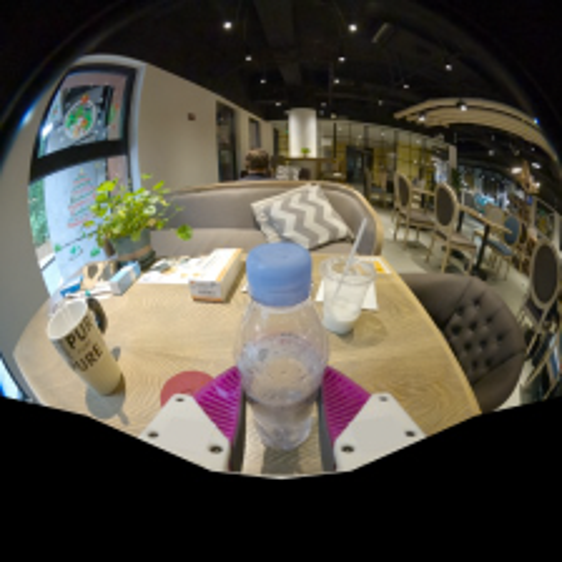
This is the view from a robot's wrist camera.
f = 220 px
I want to know how far the flat box at (206, 272) is from the camera. No need to be exact. Roughly 44 cm
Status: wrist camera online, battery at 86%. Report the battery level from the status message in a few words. Battery at 86%
Work out whether the point at (169, 171) or the patterned cushion at (302, 217) is the more distant one. The point at (169, 171)
Depth-wise, which is further back, the green potted plant at (126, 222) or the wooden table at (176, 332)? The green potted plant
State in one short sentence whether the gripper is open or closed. The gripper is open, with its fingers on either side of a bottle.
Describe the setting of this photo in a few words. Indoor café-like seating area
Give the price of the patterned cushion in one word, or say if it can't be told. Unknown
